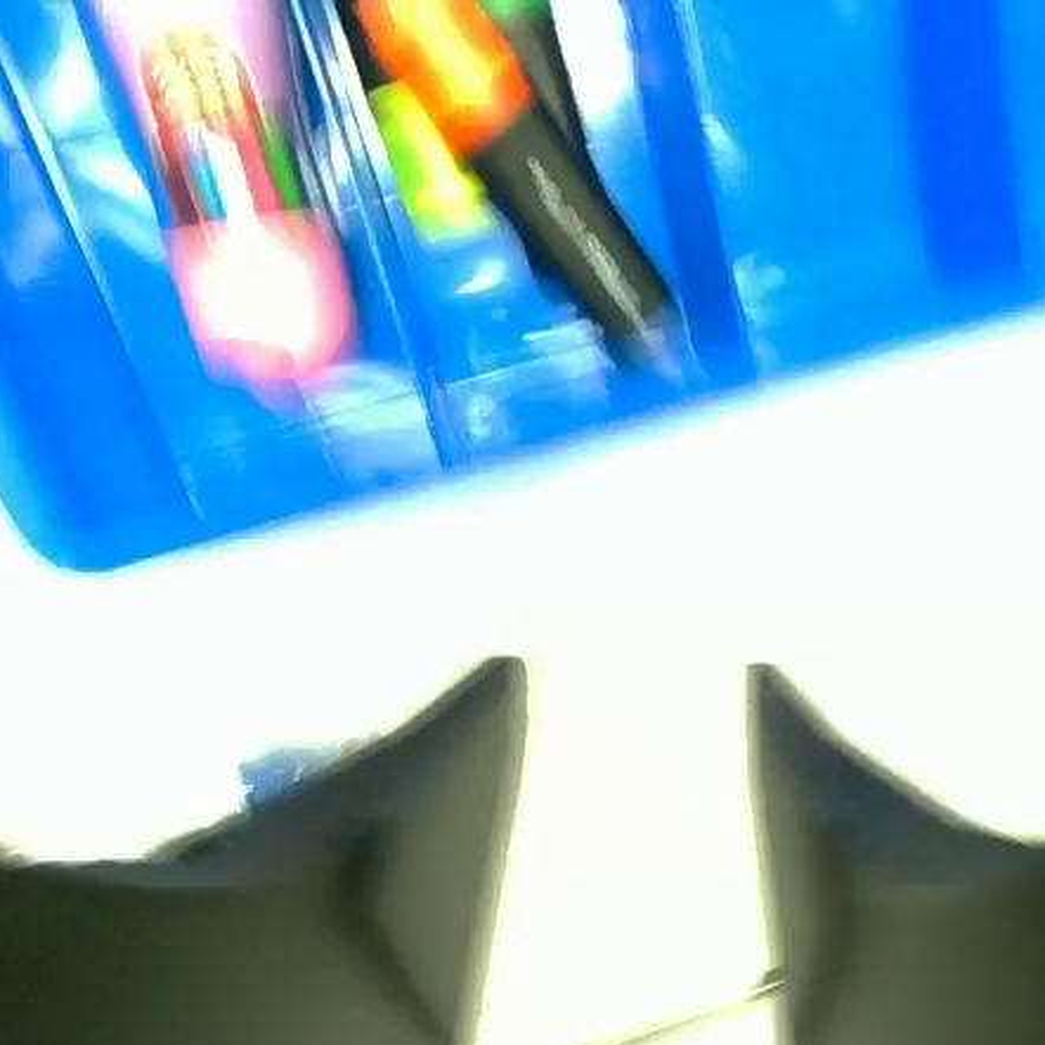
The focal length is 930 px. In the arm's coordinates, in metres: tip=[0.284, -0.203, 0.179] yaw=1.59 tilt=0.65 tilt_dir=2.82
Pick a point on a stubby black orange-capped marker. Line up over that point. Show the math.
Stubby black orange-capped marker: pixel (440, 48)
Spot straight below the gripper: (529, 492)
Gap right in the picture ≈ -0.021 m
Gap up in the picture ≈ 0.120 m
Picture right, in the arm's axes = (cos(yaw), sin(yaw)) = (cos(1.59), sin(1.59)) = (-0.019, 1.000)
Picture up, in the arm's axes = (-sin(yaw), cos(yaw)) = (-1.000, -0.019)
Move = gap right × picture right + gap up × picture up = -0.021 × (-0.019, 1.000) + 0.120 × (-1.000, -0.019) = (-0.120, -0.023) m
Target = tip + move = (0.284, -0.203) + (-0.120, -0.023) = (0.164, -0.226) m
Distance to move = √((-0.120)² + (-0.023)²) = 0.122 m
Lined up before moving (within 0.02 m)? 0.122 ≥ 0.02, so no
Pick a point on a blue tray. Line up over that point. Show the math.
Blue tray: pixel (847, 178)
Spot straight below the gripper: (529, 492)
Gap right in the picture ≈ 0.103 m
Gap up in the picture ≈ 0.097 m
Picture right, in the arm's axes = (cos(yaw), sin(yaw)) = (cos(1.59), sin(1.59)) = (-0.019, 1.000)
Picture up, in the arm's axes = (-sin(yaw), cos(yaw)) = (-1.000, -0.019)
Move = gap right × picture right + gap up × picture up = 0.103 × (-0.019, 1.000) + 0.097 × (-1.000, -0.019) = (-0.099, 0.101) m
Target = tip + move = (0.284, -0.203) + (-0.099, 0.101) = (0.185, -0.102) m
Distance to move = √((-0.099)² + 0.101²) = 0.141 m
Lined up before moving (within 0.02 m)? 0.141 ≥ 0.02, so no
